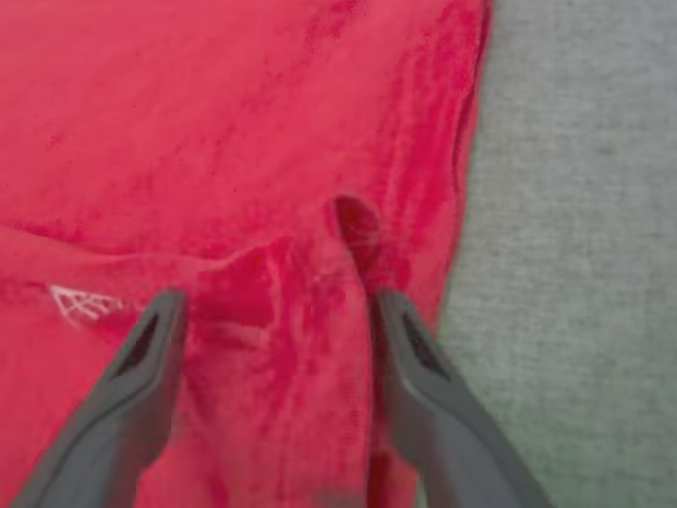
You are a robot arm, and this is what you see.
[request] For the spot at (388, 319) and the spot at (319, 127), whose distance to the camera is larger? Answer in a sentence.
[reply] Looking at the spot at (388, 319) and the spot at (319, 127), the one further back is the spot at (319, 127).
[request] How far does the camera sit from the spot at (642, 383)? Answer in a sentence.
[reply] The distance from the camera to the spot at (642, 383) is 104 millimetres.
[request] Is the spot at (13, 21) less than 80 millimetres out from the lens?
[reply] No
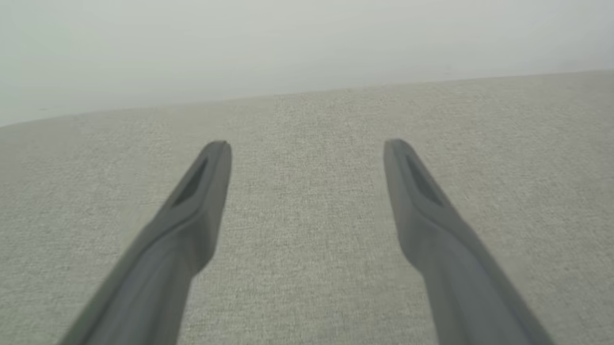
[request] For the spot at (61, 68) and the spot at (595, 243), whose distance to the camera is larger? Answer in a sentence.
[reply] Looking at the spot at (61, 68) and the spot at (595, 243), the one further back is the spot at (61, 68).
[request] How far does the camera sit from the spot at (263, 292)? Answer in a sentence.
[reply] The distance from the camera to the spot at (263, 292) is 224 millimetres.
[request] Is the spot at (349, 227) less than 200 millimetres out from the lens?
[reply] No
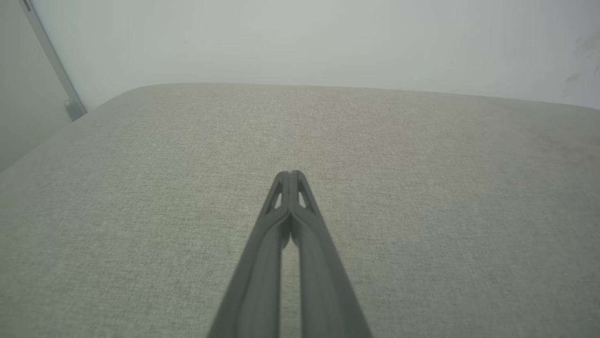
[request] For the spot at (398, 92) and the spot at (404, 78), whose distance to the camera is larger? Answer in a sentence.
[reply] Looking at the spot at (398, 92) and the spot at (404, 78), the one further back is the spot at (404, 78).
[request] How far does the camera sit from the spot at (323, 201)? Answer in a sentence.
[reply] The distance from the camera to the spot at (323, 201) is 216 millimetres.
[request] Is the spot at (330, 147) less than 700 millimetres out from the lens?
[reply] Yes
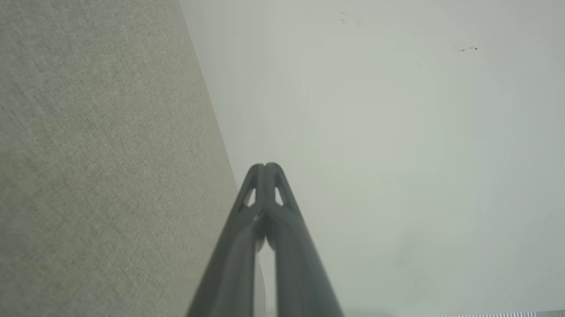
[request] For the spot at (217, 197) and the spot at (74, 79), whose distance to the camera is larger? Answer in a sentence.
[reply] Looking at the spot at (217, 197) and the spot at (74, 79), the one further back is the spot at (217, 197).
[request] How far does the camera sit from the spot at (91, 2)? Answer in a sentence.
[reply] The distance from the camera to the spot at (91, 2) is 174 millimetres.
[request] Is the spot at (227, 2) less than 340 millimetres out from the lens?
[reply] No
